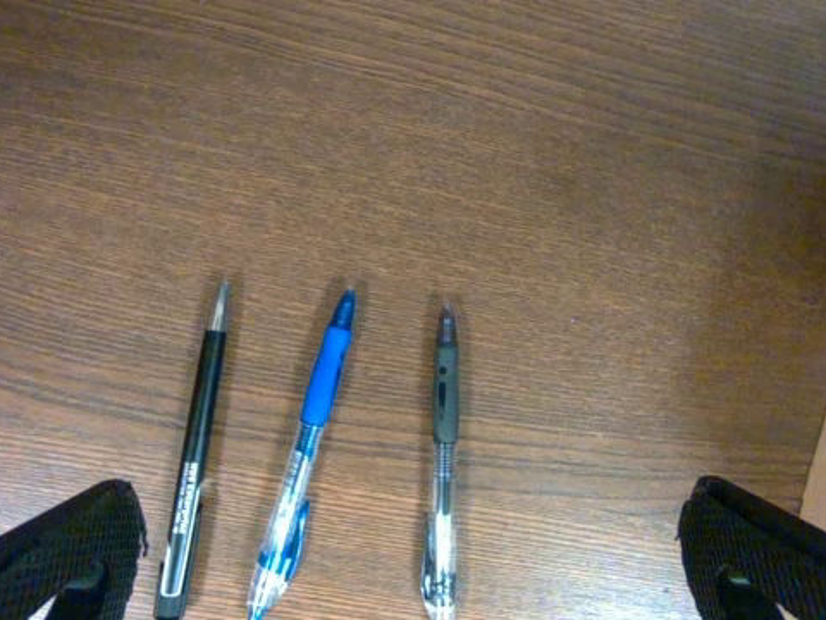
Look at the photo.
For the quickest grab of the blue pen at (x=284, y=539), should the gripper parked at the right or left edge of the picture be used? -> Left
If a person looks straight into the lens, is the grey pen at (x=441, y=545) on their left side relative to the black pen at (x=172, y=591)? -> Yes
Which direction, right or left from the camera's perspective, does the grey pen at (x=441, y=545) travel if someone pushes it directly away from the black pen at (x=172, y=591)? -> Right
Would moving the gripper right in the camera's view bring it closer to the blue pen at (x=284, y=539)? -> No
